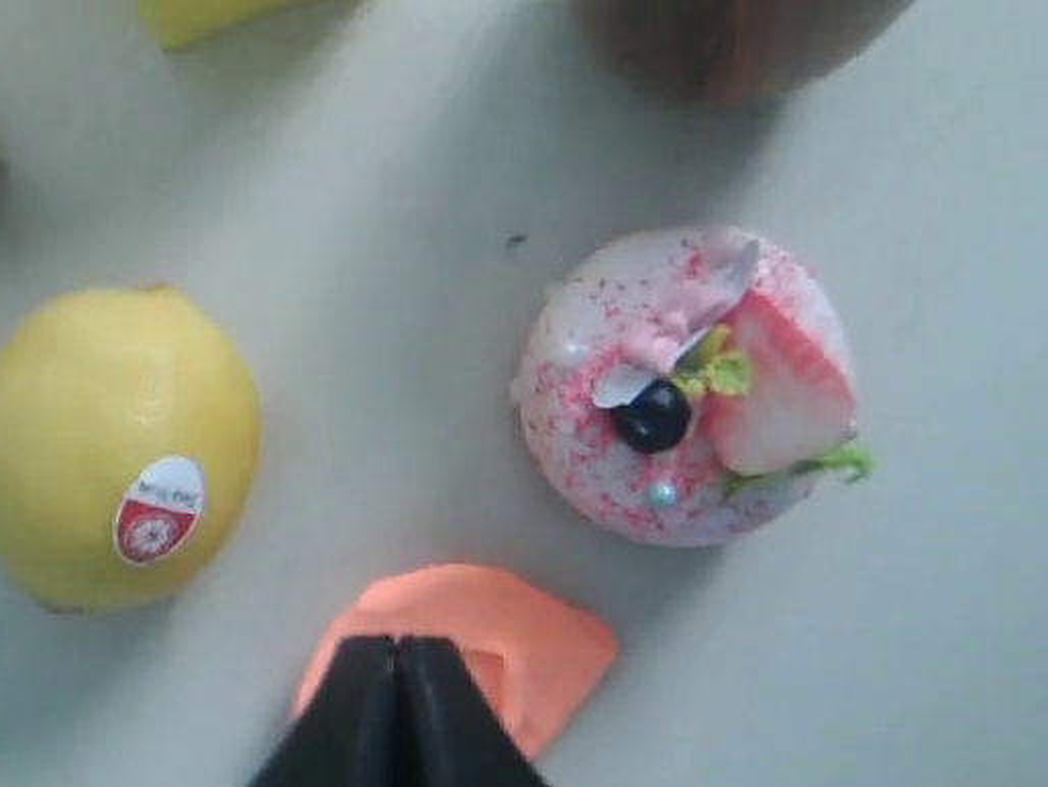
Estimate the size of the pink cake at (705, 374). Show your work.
Actual span: about 6.8 cm
Edge pixels: (536, 458), (834, 311)
Span in pixels = sqrt((834 - 536)^2 + (458 - 311)^2) = 332 px
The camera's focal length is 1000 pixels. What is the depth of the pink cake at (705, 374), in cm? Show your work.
Distance from the camera = focal length * actual span / span in pixels = 1000 * 6.8 / 332 = 20.5 cm
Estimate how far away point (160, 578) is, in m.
0.204
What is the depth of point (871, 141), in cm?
24.4
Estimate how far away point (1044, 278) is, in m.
0.243
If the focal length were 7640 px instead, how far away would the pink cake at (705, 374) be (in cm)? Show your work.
Distance from the camera = focal length * actual span / span in pixels = 7640 * 6.8 / 332 = 156.5 cm
